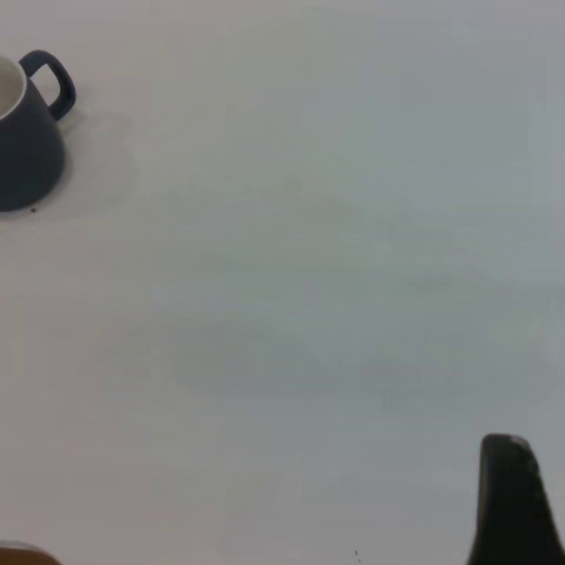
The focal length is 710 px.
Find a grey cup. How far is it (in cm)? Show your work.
Location: (24, 147)
Edges: (38, 50), (38, 200)
Span in pixels = 200 - 50 = 150 px
True span ≈ 11.0 cm
Depth = focal length · true span / span in pixels = 710 · 11.0 / 150 = 52.1 cm
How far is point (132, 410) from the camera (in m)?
0.47
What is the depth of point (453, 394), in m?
0.50
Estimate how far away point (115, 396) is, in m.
0.48
